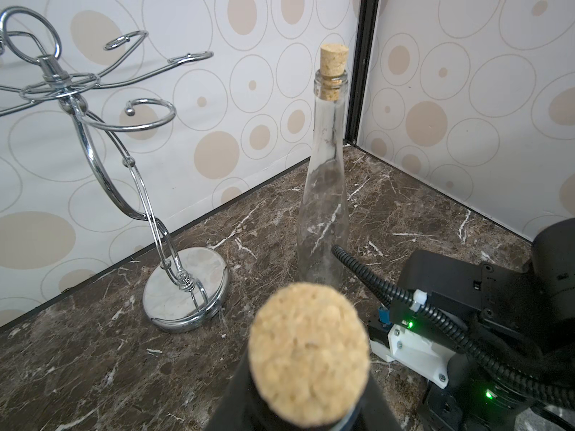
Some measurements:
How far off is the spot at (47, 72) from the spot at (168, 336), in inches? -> roughly 13.5 in
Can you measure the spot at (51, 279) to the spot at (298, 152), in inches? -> 22.8 in or so.
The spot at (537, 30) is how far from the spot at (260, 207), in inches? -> approx 22.5 in
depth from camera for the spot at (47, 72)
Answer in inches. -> About 7.9 in from the camera.
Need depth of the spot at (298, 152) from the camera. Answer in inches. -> Depth: 26.8 in.
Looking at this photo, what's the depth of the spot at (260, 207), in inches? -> The depth is 22.3 in.
